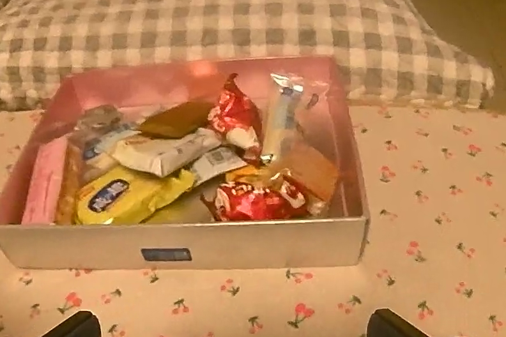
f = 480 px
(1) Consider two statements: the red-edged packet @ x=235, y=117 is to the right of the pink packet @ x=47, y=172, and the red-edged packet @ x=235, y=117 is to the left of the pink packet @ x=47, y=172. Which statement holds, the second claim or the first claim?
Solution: the first claim
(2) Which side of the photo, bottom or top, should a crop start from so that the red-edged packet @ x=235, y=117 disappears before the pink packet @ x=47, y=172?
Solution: top
